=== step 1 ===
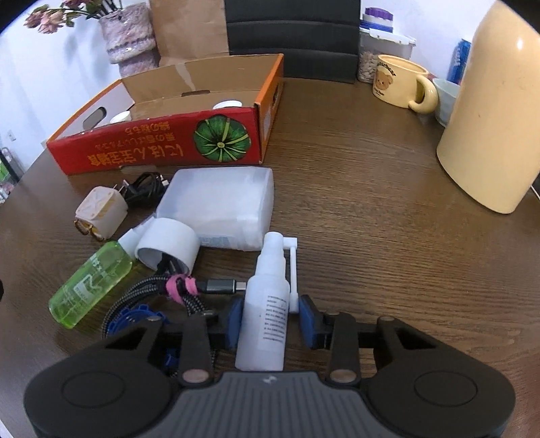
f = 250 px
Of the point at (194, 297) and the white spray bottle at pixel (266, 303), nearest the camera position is the white spray bottle at pixel (266, 303).
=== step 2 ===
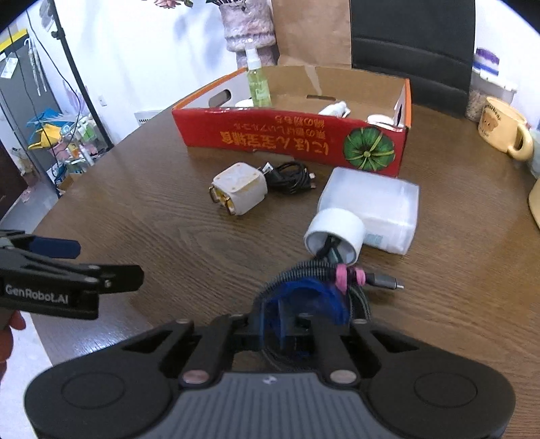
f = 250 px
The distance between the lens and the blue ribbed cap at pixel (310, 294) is 5.5 inches.
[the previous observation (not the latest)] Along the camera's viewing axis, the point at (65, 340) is 6.1 inches out.
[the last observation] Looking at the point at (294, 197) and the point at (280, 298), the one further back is the point at (294, 197).
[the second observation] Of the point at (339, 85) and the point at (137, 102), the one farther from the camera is the point at (137, 102).
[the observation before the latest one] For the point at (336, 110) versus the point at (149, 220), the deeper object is the point at (336, 110).
